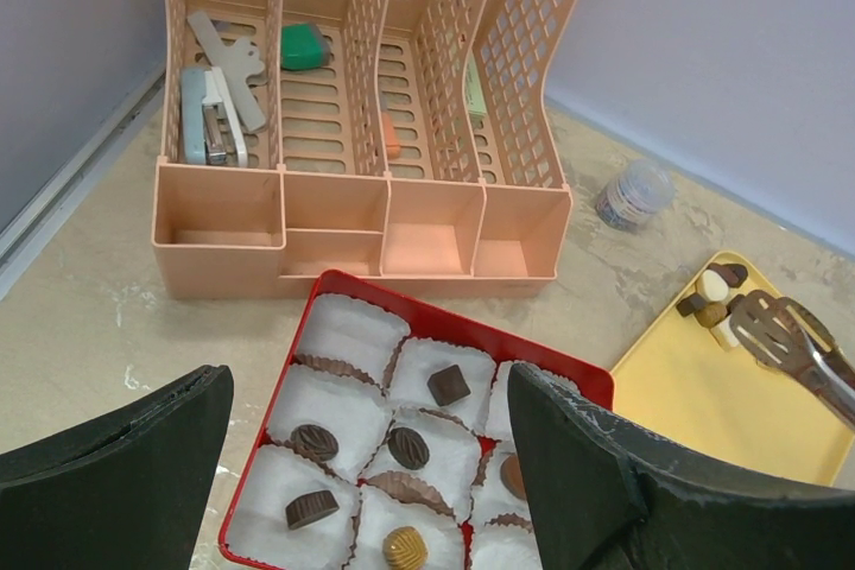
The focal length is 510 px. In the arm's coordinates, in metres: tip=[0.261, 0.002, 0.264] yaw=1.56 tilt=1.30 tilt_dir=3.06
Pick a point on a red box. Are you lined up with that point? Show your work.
Red box: at (437, 325)
Where the gripper would land, going straight down: (292, 473)
Offset right in the picture: about 0.102 m
Offset up in the picture: about 0.112 m
Picture right, in the arm's axes = (cos(yaw), sin(yaw)) = (cos(1.56), sin(1.56)) = (0.011, 1.000)
Picture up, in the arm's axes = (-sin(yaw), cos(yaw)) = (-1.000, 0.011)
Move = offset right * picture right + offset up * picture up = 0.102 * (0.011, 1.000) + 0.112 * (-1.000, 0.011) = (-0.111, 0.103) m
Goal = tip + move = (0.261, 0.002) + (-0.111, 0.103) = (0.150, 0.105) m
Length of the move = sqrt((-0.111)^2 + 0.103^2) = 0.151 m
Lined up (within 0.02 m)? 0.151 >= 0.02, so no
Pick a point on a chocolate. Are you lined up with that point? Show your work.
Chocolate: at (315, 505)
Where the gripper would land, going straight down: (292, 473)
Offset right in the picture: about 0.016 m
Offset up in the picture: about -0.020 m
Picture right, in the arm's axes = (cos(yaw), sin(yaw)) = (cos(1.56), sin(1.56)) = (0.011, 1.000)
Picture up, in the arm's axes = (-sin(yaw), cos(yaw)) = (-1.000, 0.011)
Move = offset right * picture right + offset up * picture up = 0.016 * (0.011, 1.000) + (-0.020) * (-1.000, 0.011) = (0.020, 0.016) m
Goal = tip + move = (0.261, 0.002) + (0.020, 0.016) = (0.281, 0.018) m
Length of the move = sqrt(0.020^2 + 0.016^2) = 0.026 m
Lined up (within 0.02 m)? 0.026 >= 0.02, so no
